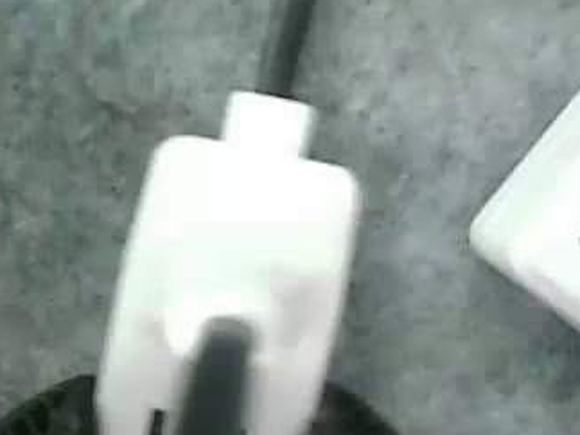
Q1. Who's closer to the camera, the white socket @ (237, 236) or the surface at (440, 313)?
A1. white socket @ (237, 236)

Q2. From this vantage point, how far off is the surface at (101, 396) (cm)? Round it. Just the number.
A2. 11

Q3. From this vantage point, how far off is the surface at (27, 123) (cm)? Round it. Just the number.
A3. 12

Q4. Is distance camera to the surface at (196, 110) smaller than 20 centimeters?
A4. Yes.

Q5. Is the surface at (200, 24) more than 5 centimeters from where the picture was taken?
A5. Yes.

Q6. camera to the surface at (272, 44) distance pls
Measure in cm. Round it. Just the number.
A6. 12

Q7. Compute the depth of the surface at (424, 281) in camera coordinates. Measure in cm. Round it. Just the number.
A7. 13

